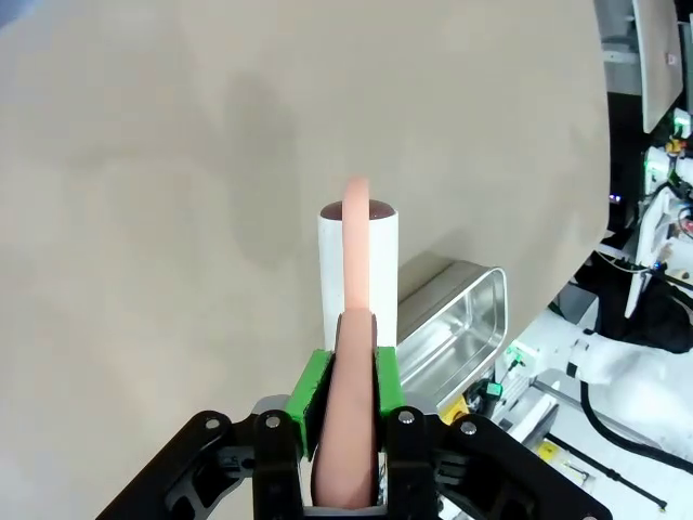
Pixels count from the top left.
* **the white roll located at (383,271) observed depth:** 19.4 centimeters
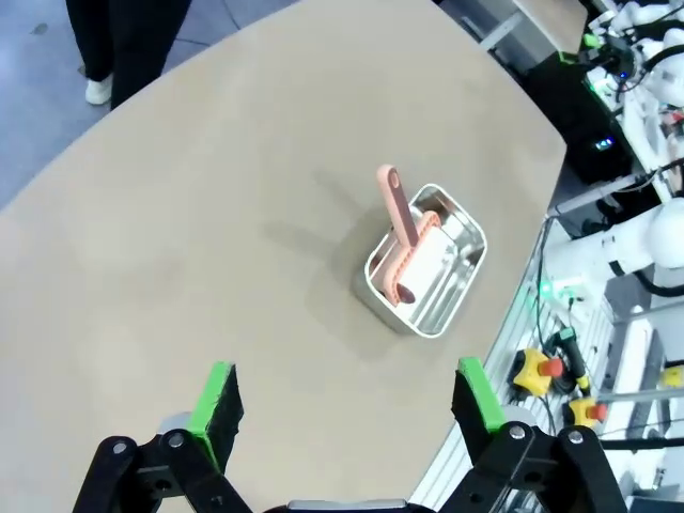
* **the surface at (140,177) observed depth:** 39.6 centimeters
